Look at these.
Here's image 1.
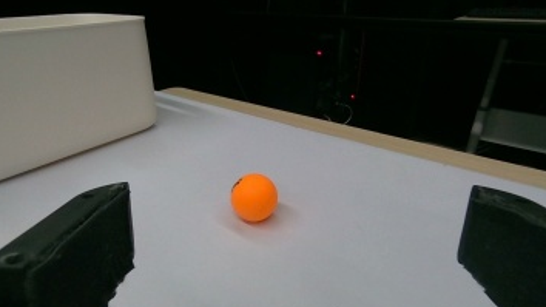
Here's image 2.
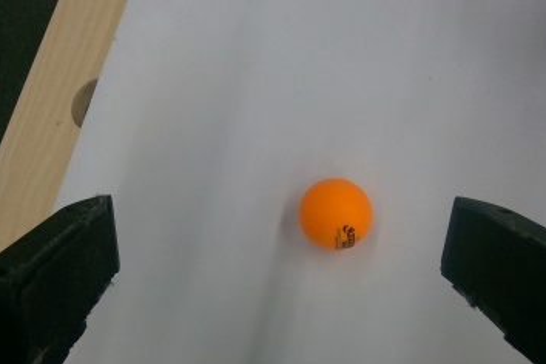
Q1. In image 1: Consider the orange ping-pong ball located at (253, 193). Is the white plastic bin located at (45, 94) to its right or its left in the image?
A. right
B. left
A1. B

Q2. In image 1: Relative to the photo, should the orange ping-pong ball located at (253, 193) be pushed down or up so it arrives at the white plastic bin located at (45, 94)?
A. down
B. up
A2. B

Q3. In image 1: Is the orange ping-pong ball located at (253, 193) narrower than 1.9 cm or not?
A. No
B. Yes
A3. A

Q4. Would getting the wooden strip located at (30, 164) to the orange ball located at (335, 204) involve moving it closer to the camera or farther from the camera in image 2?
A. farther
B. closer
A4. B

